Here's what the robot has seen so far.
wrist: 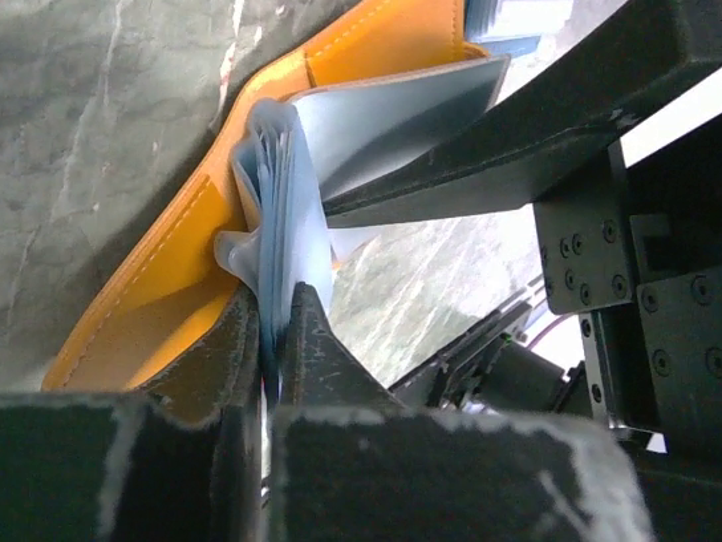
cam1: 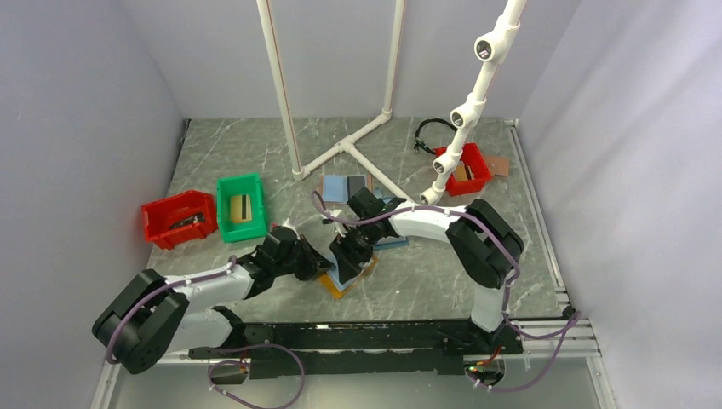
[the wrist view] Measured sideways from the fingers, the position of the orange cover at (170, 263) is 3 cm left.
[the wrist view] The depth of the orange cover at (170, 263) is 15 cm.
